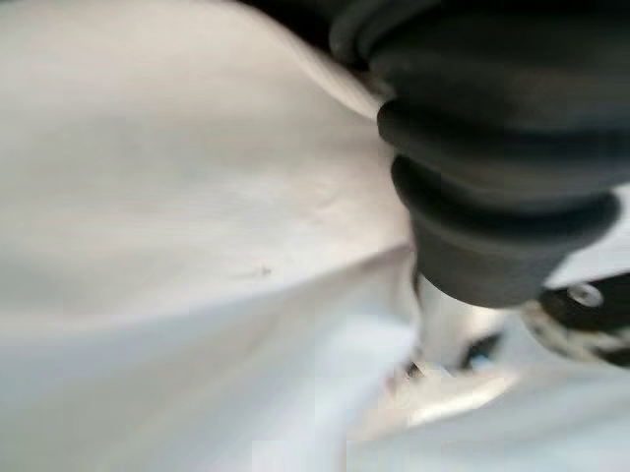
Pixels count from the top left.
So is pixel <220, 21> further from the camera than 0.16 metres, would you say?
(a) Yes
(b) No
(b)
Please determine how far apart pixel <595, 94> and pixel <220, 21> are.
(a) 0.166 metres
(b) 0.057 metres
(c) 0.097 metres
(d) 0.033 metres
(c)
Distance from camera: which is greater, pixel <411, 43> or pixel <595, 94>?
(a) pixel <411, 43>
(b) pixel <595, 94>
(b)
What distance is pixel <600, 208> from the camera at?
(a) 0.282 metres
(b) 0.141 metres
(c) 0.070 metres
(c)
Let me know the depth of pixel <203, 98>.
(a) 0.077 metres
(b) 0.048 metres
(a)
